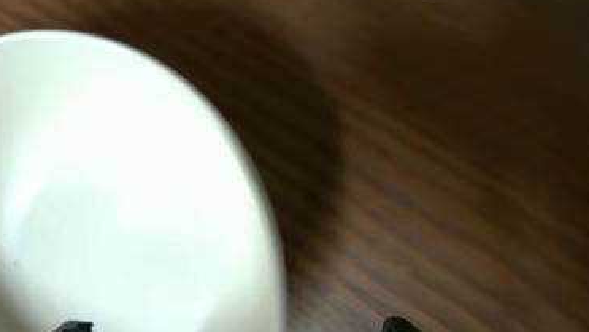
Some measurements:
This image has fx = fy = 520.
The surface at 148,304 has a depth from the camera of 0.218 m.
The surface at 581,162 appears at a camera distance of 0.208 m.
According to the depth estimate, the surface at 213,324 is 0.208 m from the camera.
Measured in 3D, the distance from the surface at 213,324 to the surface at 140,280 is 0.038 m.
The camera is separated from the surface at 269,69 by 0.222 m.
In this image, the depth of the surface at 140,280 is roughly 0.218 m.
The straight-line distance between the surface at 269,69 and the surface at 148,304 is 0.114 m.
